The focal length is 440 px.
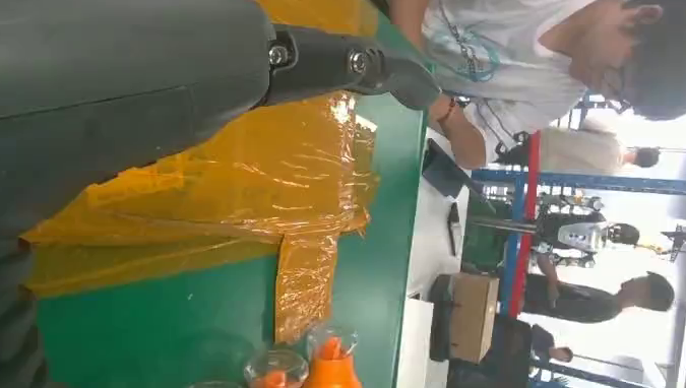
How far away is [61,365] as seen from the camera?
25.2 cm

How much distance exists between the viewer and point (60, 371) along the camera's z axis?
253 millimetres

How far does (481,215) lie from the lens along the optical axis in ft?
7.367

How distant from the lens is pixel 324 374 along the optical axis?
18.40 inches

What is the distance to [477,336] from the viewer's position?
3.459ft

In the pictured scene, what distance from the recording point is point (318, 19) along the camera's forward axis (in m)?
0.475

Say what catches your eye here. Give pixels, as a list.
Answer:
- sheet (248, 163)
